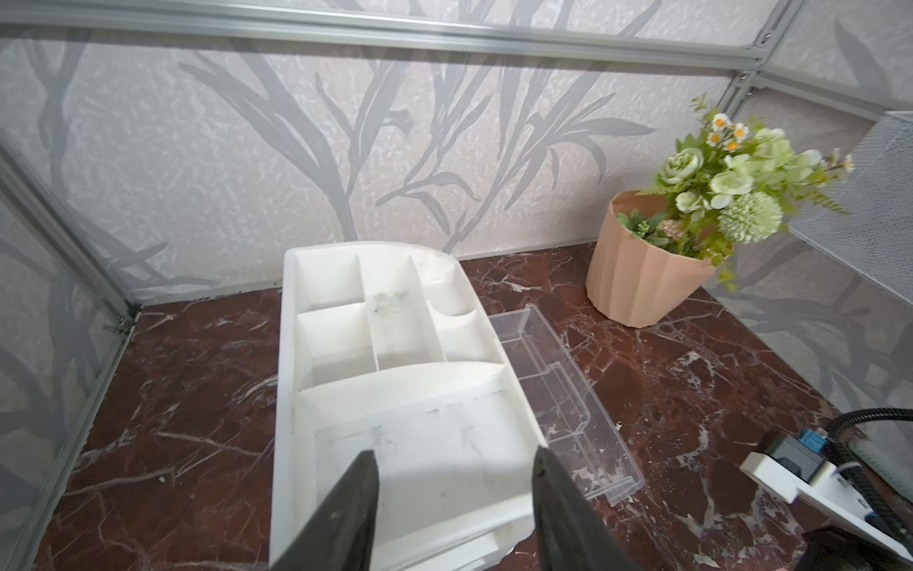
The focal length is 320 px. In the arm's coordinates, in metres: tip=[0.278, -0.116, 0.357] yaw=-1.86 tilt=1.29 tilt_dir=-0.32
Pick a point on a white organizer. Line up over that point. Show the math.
White organizer: at (397, 379)
Going straight down, the gripper lands at: (428, 553)
Gap right in the picture ~ -0.029 m
Gap up in the picture ~ 0.090 m
Picture right, in the arm's axes = (cos(yaw), sin(yaw)) = (cos(-1.86), sin(-1.86)) = (-0.285, -0.958)
Picture up, in the arm's axes = (-sin(yaw), cos(yaw)) = (0.958, -0.285)
Move = gap right * picture right + gap up * picture up = -0.029 * (-0.285, -0.958) + 0.090 * (0.958, -0.285) = (0.094, 0.002) m
New position = tip + move = (0.278, -0.116) + (0.094, 0.002) = (0.372, -0.114) m
Length of the move = sqrt(0.094**2 + 0.002**2) = 0.094 m
Lined up before the move (within 0.02 m)? 0.094 >= 0.02, so no
